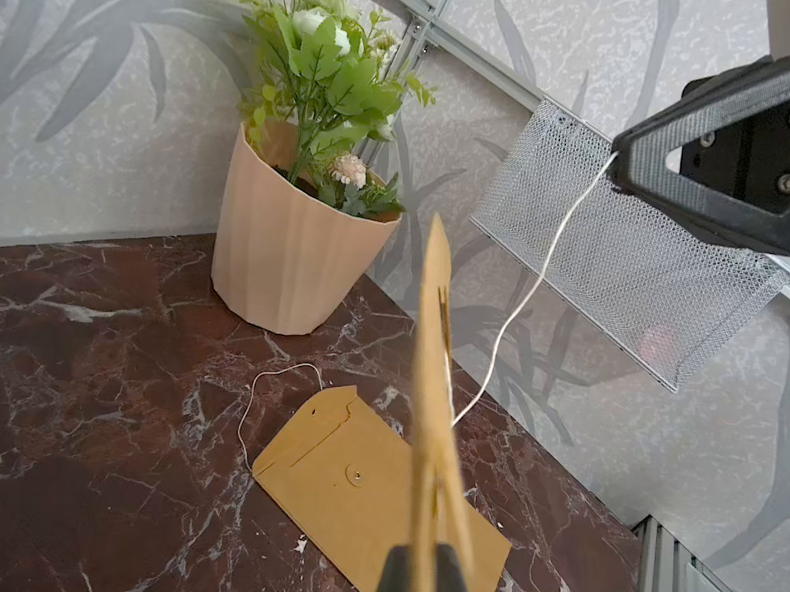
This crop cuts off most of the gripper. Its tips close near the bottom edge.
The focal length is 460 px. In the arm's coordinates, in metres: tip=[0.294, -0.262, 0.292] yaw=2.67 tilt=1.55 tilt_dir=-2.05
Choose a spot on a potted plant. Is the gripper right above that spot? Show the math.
Potted plant: at (309, 211)
Where the gripper would land: (423, 568)
Error right in the image ≈ -0.076 m
Error up in the image ≈ 0.388 m
Image right, in the arm's axes = (cos(yaw), sin(yaw)) = (cos(2.67), sin(2.67)) = (-0.891, 0.454)
Image up, in the arm's axes = (-sin(yaw), cos(yaw)) = (-0.454, -0.891)
Move = error right * image right + error up * image up = -0.076 * (-0.891, 0.454) + 0.388 * (-0.454, -0.891) = (-0.108, -0.380) m
Goal = tip + move = (0.294, -0.262) + (-0.108, -0.380) = (0.186, -0.642) m
Distance to move = sqrt((-0.108)^2 + (-0.380)^2) = 0.395 m
Lined up (within 0.02 m)? 0.395 >= 0.02, so no
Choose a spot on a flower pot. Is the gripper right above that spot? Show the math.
Flower pot: at (295, 251)
Where the gripper would land: (423, 568)
Error right in the image ≈ -0.074 m
Error up in the image ≈ 0.396 m
Image right, in the arm's axes = (cos(yaw), sin(yaw)) = (cos(2.67), sin(2.67)) = (-0.891, 0.454)
Image up, in the arm's axes = (-sin(yaw), cos(yaw)) = (-0.454, -0.891)
Move = error right * image right + error up * image up = -0.074 * (-0.891, 0.454) + 0.396 * (-0.454, -0.891) = (-0.114, -0.386) m
Goal = tip + move = (0.294, -0.262) + (-0.114, -0.386) = (0.180, -0.648) m
Distance to move = sqrt((-0.114)^2 + (-0.386)^2) = 0.402 m
Lined up (within 0.02 m)? 0.402 >= 0.02, so no
